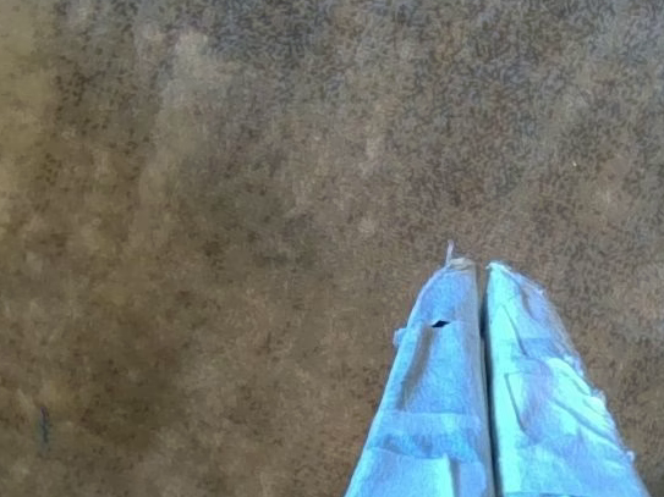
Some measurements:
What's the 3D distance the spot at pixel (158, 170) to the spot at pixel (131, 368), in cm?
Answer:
about 13.2 centimetres
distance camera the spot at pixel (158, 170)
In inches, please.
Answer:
about 20.6 inches
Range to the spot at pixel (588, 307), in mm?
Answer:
about 508 millimetres
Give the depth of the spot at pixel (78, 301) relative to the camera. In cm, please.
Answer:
about 53.2 centimetres
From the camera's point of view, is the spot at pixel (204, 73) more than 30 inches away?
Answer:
no
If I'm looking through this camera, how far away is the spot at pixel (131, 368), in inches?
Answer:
about 21.0 inches
